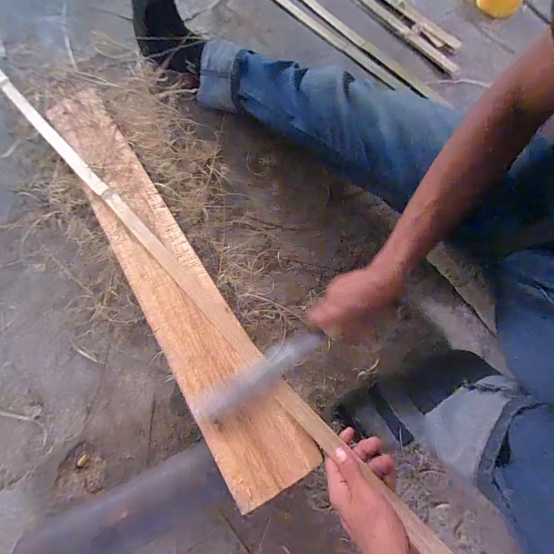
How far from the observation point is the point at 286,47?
732 millimetres

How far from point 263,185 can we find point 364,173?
20.9 cm

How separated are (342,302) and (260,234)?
24.4 centimetres

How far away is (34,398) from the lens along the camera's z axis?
52.1 cm

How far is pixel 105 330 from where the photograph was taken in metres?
0.53

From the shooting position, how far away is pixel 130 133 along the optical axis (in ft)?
1.93

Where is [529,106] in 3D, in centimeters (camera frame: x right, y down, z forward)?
(24.5, -16.5, 28.9)

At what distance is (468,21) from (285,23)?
0.45m

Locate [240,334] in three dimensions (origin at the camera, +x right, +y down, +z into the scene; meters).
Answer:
(-0.052, 0.082, 0.431)

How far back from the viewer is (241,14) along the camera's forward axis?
77.6 cm

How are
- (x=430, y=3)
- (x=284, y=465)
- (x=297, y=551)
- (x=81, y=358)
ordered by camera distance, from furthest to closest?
1. (x=430, y=3)
2. (x=81, y=358)
3. (x=297, y=551)
4. (x=284, y=465)

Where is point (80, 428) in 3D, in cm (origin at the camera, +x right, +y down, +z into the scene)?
(-32.6, 25.2, 49.7)

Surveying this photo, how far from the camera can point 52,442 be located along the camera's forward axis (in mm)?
492

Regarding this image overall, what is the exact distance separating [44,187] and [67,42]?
404mm

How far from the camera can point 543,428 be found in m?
0.24

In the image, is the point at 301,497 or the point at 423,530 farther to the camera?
the point at 301,497

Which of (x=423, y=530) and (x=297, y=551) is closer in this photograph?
(x=423, y=530)

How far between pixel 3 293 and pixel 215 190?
44.4cm

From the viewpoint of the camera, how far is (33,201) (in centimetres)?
59.8

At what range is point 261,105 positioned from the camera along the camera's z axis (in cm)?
56.7

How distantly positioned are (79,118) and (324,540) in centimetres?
86.9

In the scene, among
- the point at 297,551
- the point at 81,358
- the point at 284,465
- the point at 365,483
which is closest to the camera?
the point at 365,483

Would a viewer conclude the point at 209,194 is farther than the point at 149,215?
Yes
